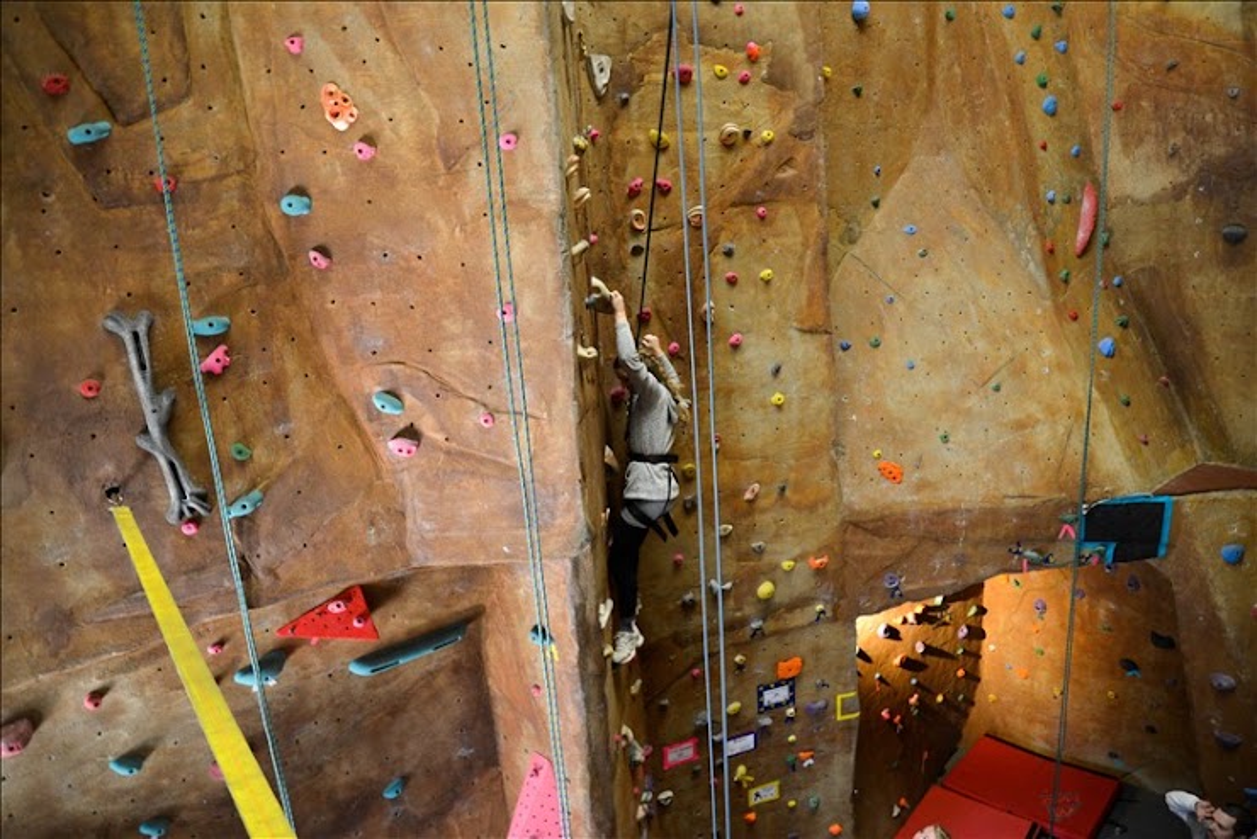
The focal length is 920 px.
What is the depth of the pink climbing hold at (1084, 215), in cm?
478.1
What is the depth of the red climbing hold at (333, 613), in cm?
345.5
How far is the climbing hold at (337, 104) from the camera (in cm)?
286.5
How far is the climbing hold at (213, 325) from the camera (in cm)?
289.8
